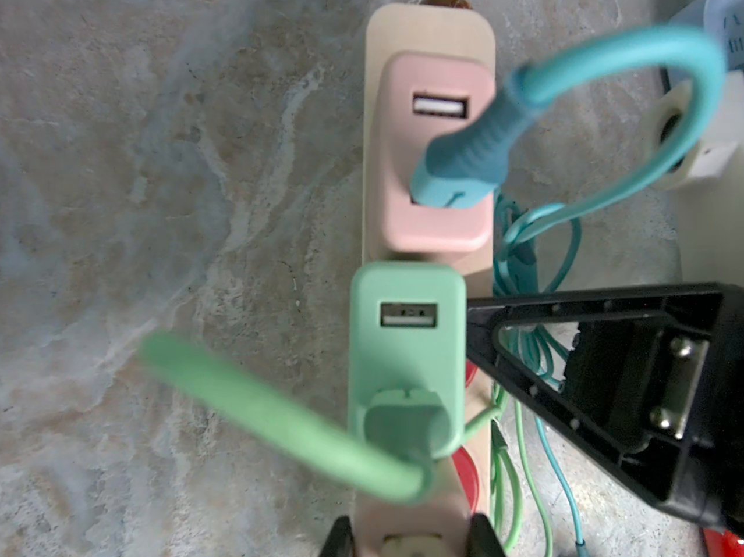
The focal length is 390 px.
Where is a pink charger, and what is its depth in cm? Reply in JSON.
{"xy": [435, 90], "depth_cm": 9.5}
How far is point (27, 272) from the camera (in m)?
0.145
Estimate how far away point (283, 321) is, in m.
0.180
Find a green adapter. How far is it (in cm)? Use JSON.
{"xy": [408, 296], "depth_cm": 8.6}
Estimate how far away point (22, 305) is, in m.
0.145
